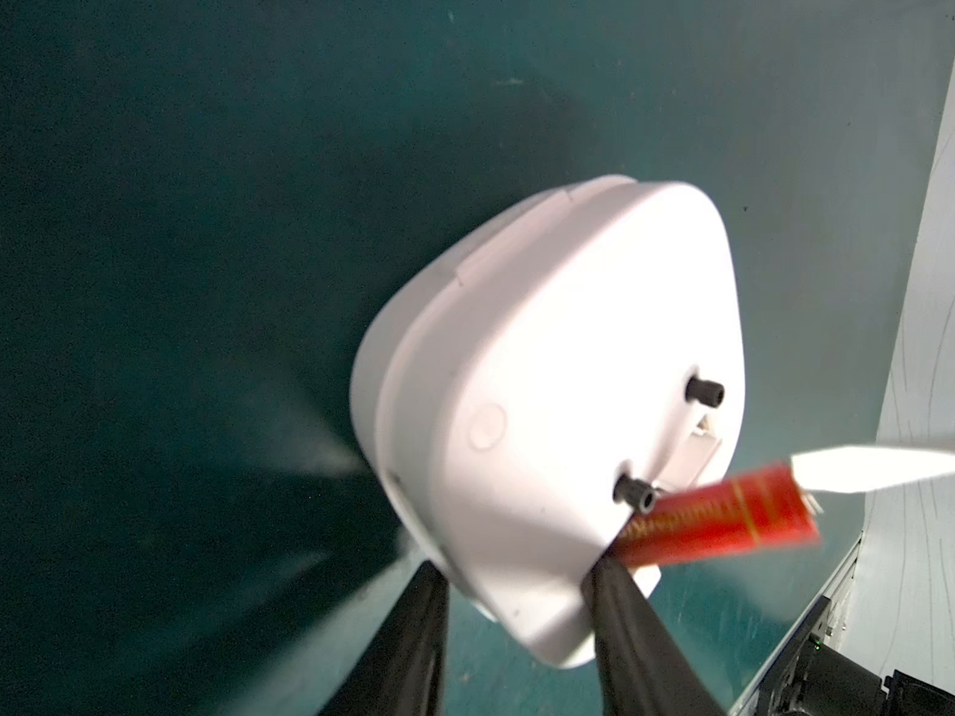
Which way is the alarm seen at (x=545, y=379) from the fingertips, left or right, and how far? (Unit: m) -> Right: 0.004 meters
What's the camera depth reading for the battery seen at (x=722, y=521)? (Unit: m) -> 0.089 meters
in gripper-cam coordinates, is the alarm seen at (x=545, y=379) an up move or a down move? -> Up
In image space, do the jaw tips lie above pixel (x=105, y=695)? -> Yes
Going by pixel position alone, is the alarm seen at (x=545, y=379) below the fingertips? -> No
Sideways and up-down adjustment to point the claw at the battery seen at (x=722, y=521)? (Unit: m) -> Right: 0.043 meters; up: 0.017 meters
